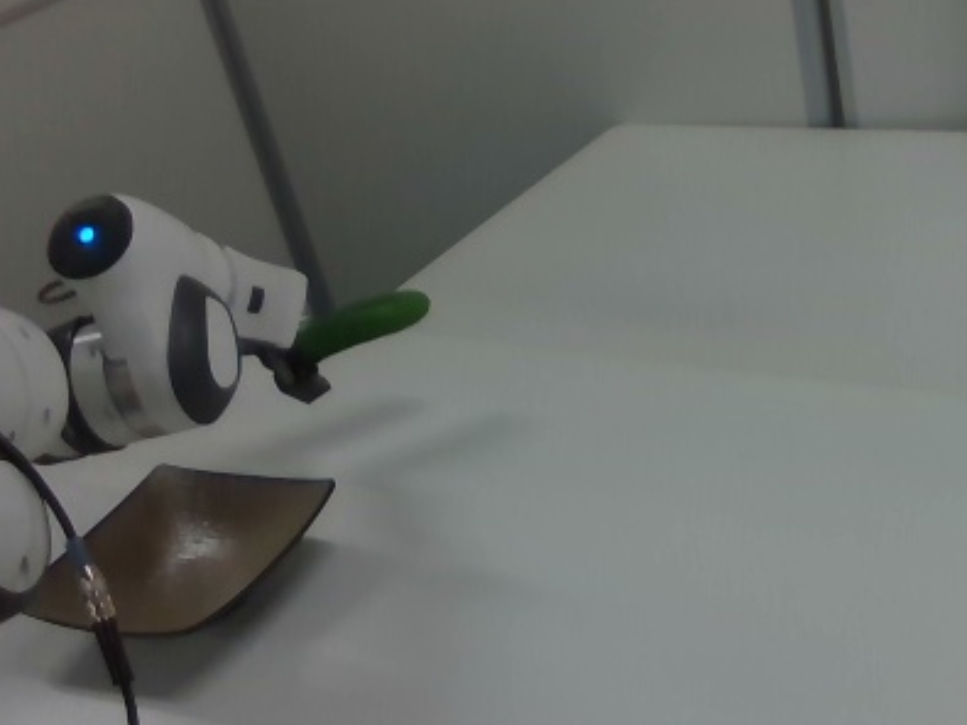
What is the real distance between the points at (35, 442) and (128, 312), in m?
0.220
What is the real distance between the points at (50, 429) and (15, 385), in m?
0.042
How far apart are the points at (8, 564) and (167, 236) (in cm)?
43.9
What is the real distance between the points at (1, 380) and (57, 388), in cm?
4.8
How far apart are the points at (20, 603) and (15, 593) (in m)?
0.011
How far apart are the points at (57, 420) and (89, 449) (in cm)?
24.5
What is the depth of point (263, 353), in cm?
131.3
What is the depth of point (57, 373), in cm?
90.5
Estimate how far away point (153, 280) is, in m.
1.098
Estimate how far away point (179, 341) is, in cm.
110.5
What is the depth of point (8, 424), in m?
0.864
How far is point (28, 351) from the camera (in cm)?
88.3
